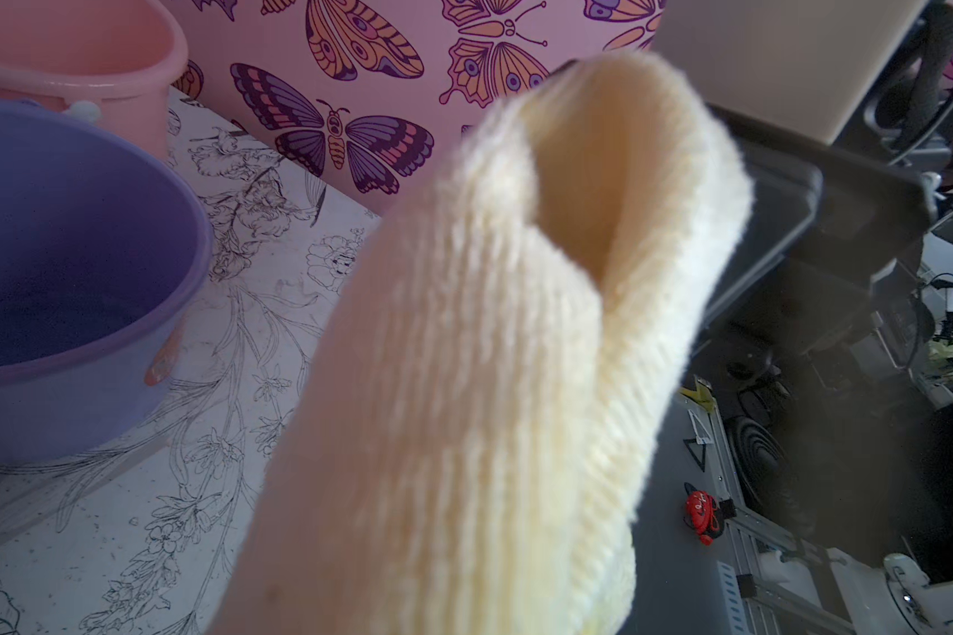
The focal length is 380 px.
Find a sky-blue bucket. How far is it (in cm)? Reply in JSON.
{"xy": [94, 237], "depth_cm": 32.6}
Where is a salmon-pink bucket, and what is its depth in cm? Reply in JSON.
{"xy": [75, 25], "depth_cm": 38.2}
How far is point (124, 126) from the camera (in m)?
0.335
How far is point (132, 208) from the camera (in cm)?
31.0
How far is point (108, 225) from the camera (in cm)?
32.1
